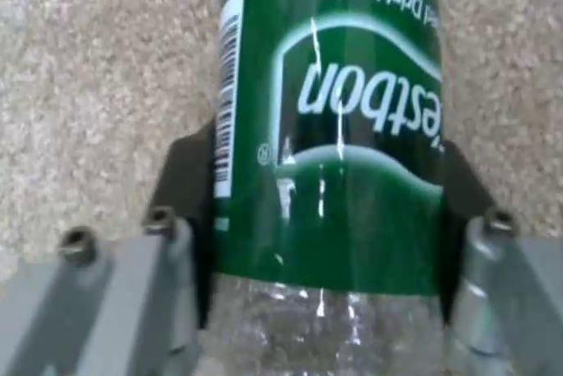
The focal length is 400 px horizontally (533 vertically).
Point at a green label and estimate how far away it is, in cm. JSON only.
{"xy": [328, 151], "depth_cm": 8.6}
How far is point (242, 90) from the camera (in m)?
0.096
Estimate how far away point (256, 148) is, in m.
0.091
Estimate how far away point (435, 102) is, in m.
0.096
